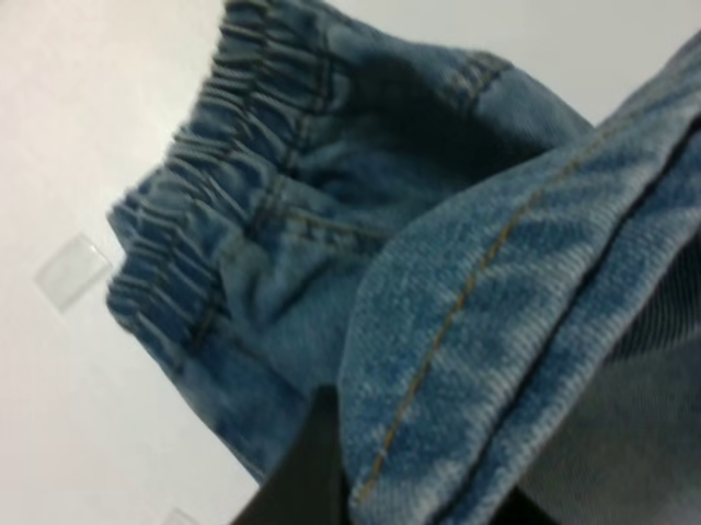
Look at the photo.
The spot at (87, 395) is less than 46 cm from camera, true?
Yep.
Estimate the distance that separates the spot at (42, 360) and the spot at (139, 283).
Approx. 5.6 cm.
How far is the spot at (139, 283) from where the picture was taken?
Approx. 26.1 cm.
